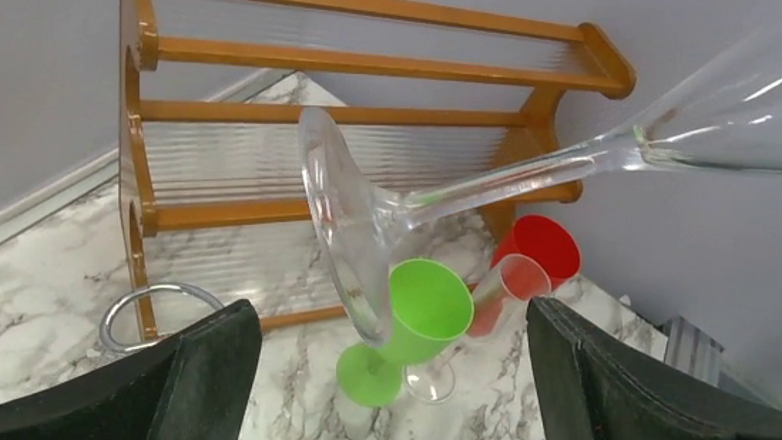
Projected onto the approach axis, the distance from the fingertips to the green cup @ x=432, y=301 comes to 8.8 in.
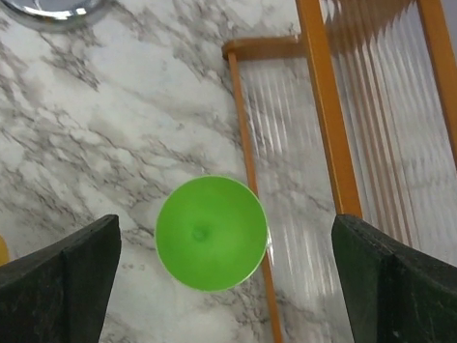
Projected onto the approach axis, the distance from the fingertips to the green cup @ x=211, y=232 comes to 4.2 in.
